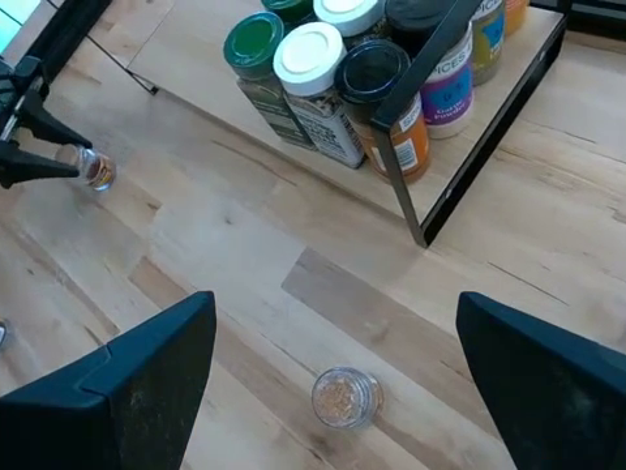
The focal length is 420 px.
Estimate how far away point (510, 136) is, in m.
0.347
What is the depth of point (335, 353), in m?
0.342
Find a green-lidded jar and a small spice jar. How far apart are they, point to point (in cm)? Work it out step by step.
Green-lidded jar: pixel (254, 38), depth ≈ 27.6 cm
Small spice jar: pixel (347, 393), depth ≈ 27.3 cm
Gap in the image plane ≈ 23.9 cm
Depth gap = 27.6 - 27.3 = 0.3 cm
Straight-line distance = sqrt(gap in the image plane^2 + depth gap^2) = sqrt(23.9^2 + 0.3^2) = 23.9 cm
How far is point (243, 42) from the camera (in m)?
0.280
